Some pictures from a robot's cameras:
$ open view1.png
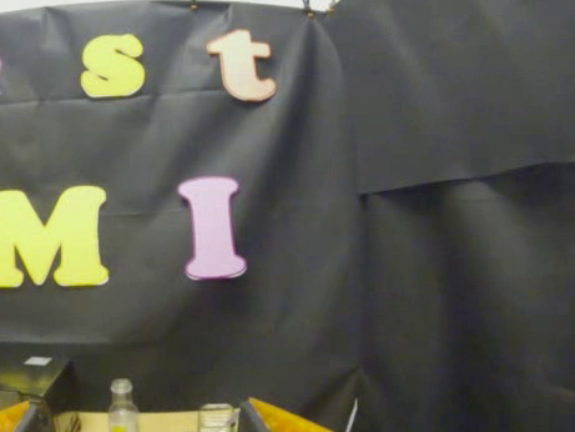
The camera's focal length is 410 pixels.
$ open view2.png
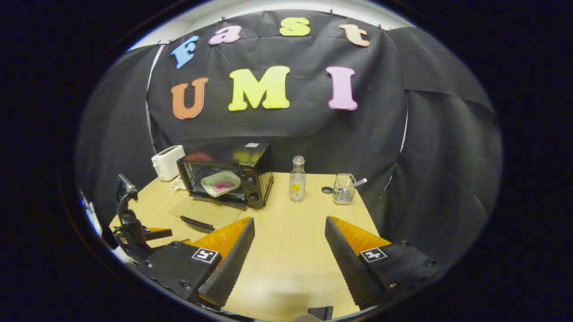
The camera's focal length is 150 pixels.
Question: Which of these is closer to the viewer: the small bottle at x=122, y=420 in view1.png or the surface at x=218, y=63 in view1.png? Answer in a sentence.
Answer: The small bottle at x=122, y=420 in view1.png is closest.

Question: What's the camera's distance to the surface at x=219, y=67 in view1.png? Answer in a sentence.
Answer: It's 4.0 ft away.

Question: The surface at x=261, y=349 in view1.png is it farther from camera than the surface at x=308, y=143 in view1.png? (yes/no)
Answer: no

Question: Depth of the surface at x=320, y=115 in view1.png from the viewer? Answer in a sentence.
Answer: The depth is 4.0 ft.

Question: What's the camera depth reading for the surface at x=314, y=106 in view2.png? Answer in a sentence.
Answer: That's 2.3 ft.

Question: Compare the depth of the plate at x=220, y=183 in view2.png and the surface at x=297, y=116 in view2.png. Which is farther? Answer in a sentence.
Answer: The surface at x=297, y=116 in view2.png is deeper.

